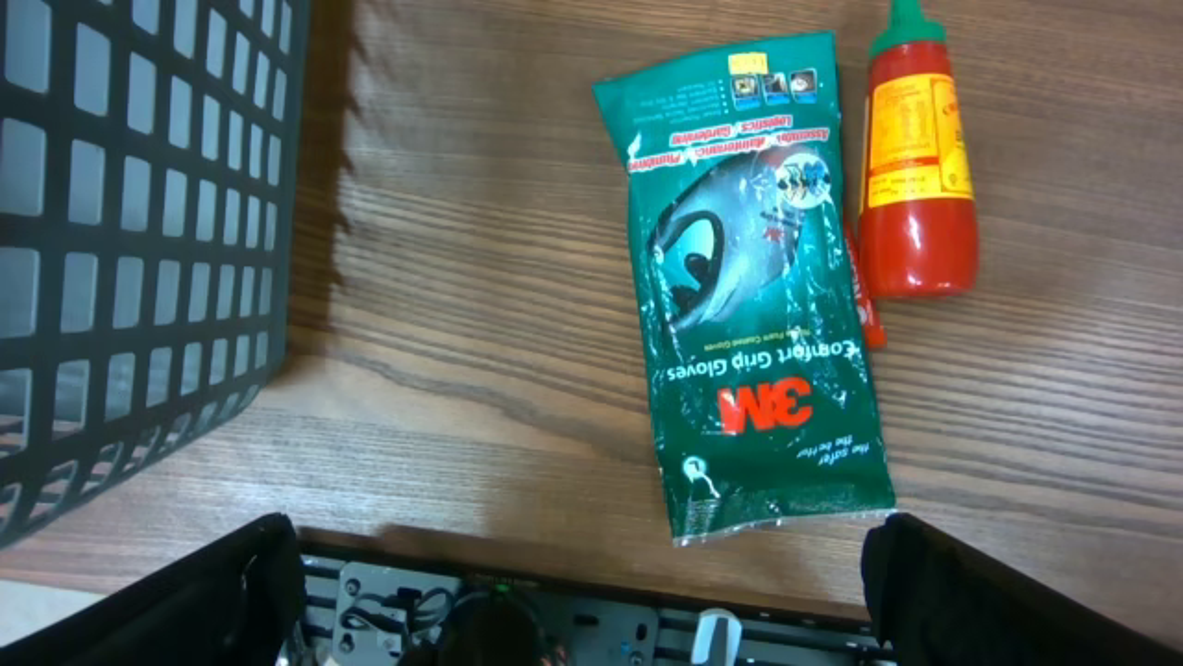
Q: For a robot that picked up the red bottle, which way would it carry it to reach the mint-green packet, left or right in the frame?
A: left
Q: Is the mint-green packet under 8.4 cm across? Yes or no?
A: no
Q: Which way does the mint-green packet have to go in the picture to reach the red bottle? Up or down?
A: down
